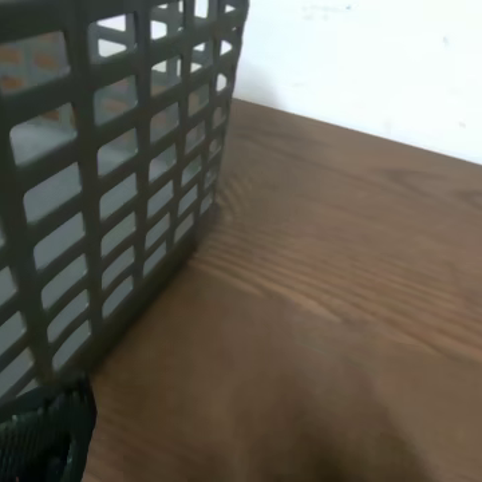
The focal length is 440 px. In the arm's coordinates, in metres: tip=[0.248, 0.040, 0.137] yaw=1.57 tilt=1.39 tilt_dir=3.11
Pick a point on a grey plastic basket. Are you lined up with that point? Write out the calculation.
Grey plastic basket: pixel (48, 101)
Where the gripper would land, going straight down: below the image
Error right in the image ≈ -0.082 m
Error up in the image ≈ 0.078 m
Image right, in the arm's axes = (cos(yaw), sin(yaw)) = (cos(1.57), sin(1.57)) = (0.001, 1.000)
Image up, in the arm's axes = (-sin(yaw), cos(yaw)) = (-1.000, 0.001)
Move = error right × image right + error up × image up = -0.082 × (0.001, 1.000) + 0.078 × (-1.000, 0.001) = (-0.078, -0.082) m
New position = tip + move = (0.248, 0.040) + (-0.078, -0.082) = (0.170, -0.042) m
Length of the move = √((-0.078)² + (-0.082)²) = 0.113 m
Lined up (within 0.02 m)? 0.113 ≥ 0.02, so no
